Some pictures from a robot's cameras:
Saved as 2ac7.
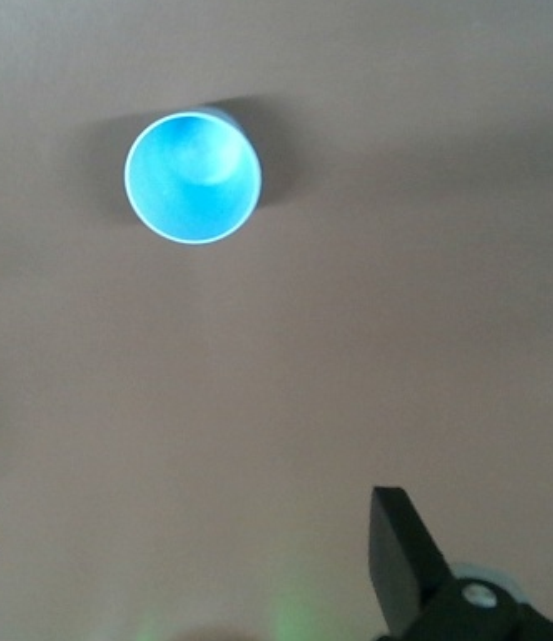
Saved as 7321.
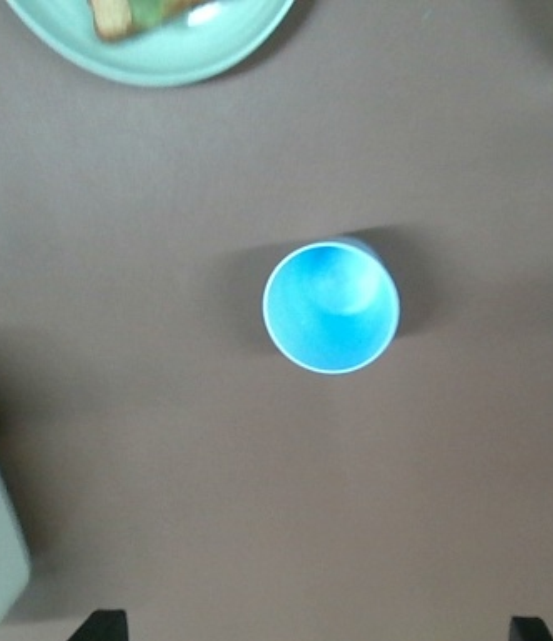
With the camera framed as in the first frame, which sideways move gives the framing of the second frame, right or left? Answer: left
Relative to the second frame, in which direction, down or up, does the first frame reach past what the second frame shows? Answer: down
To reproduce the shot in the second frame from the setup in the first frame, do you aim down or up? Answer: up
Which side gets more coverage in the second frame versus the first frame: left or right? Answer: left
